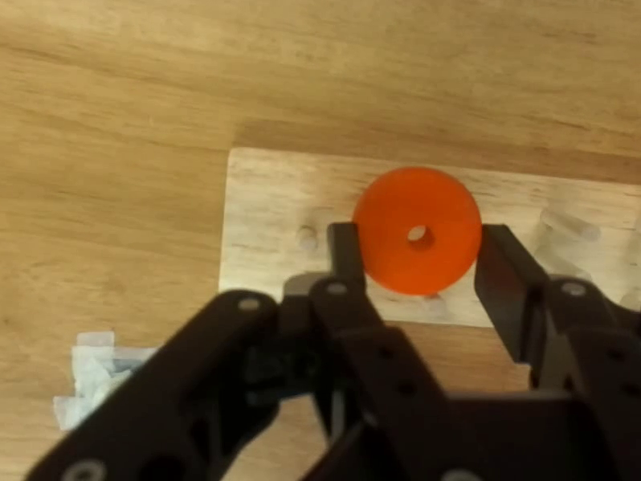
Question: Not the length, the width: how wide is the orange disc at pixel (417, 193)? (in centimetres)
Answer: 3.6

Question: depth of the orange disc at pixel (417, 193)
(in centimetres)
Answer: 16.3

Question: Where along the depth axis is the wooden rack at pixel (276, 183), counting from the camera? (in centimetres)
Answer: 18.7

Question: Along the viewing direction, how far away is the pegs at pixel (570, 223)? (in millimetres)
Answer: 191

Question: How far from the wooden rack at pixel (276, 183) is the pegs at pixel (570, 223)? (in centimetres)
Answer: 9.6

